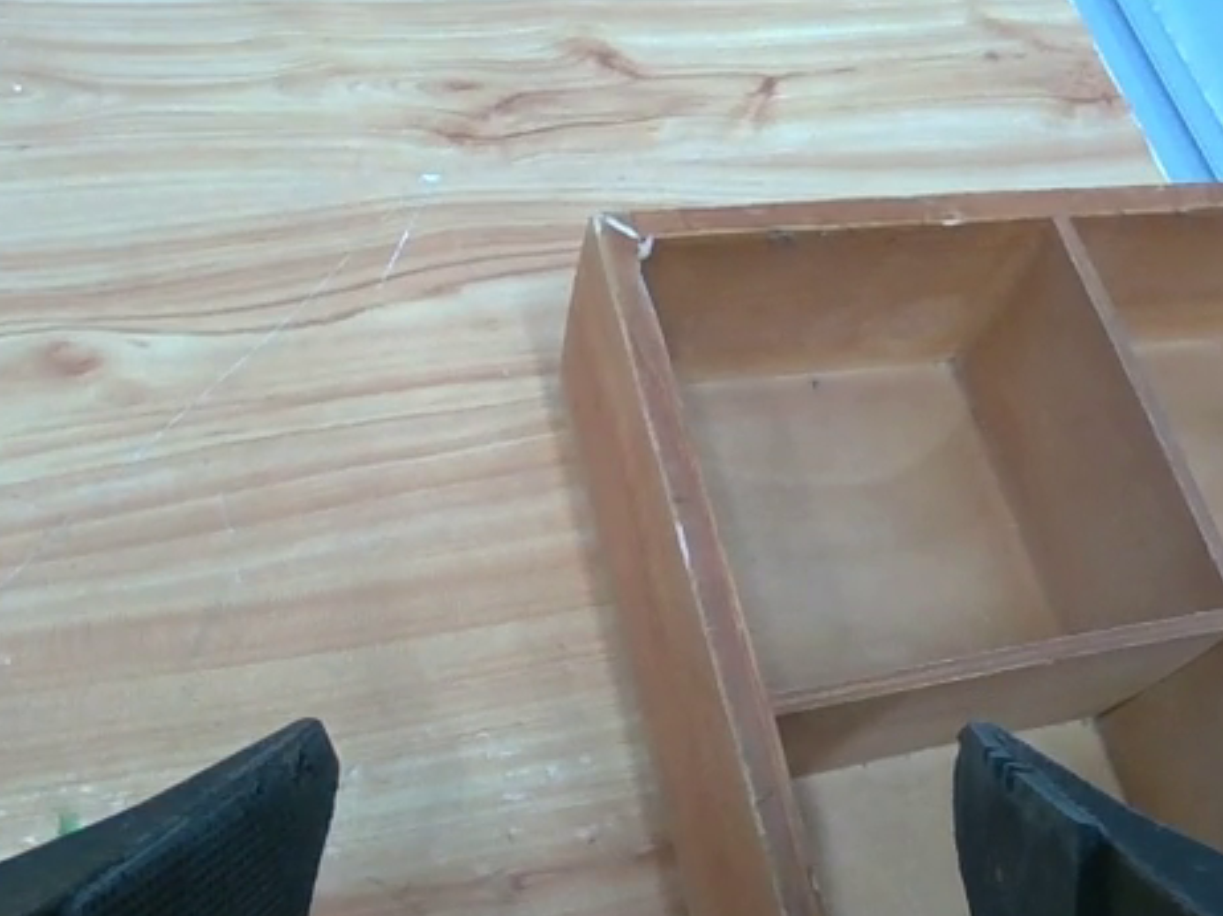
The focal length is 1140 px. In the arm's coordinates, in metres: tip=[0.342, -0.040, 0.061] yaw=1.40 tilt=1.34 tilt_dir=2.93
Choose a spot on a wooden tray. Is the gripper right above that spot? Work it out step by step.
Wooden tray: pixel (705, 665)
Going straight down, the gripper lands at: (599, 850)
Offset right in the picture ≈ 0.009 m
Offset up in the picture ≈ 0.016 m
Picture right, in the arm's axes = (cos(yaw), sin(yaw)) = (cos(1.40), sin(1.40)) = (0.170, 0.985)
Picture up, in the arm's axes = (-sin(yaw), cos(yaw)) = (-0.985, 0.170)
Move = offset right × picture right + offset up × picture up = 0.009 × (0.170, 0.985) + 0.016 × (-0.985, 0.170) = (-0.014, 0.012) m
Goal = tip + move = (0.342, -0.040) + (-0.014, 0.012) = (0.328, -0.028) m
Length of the move = √((-0.014)² + 0.012²) = 0.018 m
Lined up (within 0.02 m)? 0.018 < 0.02, so yes
